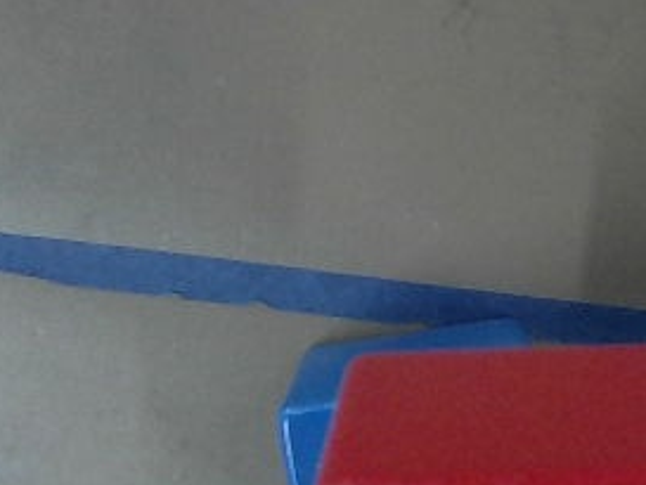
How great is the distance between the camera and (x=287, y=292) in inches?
9.52

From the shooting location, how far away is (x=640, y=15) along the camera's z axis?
22.9 centimetres

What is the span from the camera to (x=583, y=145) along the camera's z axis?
0.766 ft

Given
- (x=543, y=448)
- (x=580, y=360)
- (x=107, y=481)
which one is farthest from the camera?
(x=107, y=481)

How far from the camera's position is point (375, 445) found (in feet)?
0.442

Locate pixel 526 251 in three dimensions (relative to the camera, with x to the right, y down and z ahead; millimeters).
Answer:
(44, 2, 237)

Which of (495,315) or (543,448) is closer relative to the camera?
(543,448)

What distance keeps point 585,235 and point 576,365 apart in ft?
0.253

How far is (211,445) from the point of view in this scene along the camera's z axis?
24.8 centimetres

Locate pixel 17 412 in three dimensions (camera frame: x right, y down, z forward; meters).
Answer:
(-0.067, 0.038, 0.250)

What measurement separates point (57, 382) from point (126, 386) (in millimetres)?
15

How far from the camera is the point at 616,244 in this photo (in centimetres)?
23.5

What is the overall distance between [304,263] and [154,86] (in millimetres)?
49

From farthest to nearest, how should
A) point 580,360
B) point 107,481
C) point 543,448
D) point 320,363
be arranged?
point 107,481
point 320,363
point 580,360
point 543,448

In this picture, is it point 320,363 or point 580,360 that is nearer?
point 580,360

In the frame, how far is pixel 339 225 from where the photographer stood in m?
0.239

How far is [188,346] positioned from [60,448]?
3.7 centimetres

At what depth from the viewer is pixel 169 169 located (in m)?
0.241

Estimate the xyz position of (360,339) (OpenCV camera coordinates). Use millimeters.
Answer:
(8, 21, 239)

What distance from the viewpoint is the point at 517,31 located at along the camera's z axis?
0.232 m

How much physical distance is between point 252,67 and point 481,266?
0.065 m

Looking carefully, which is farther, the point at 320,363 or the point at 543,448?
the point at 320,363
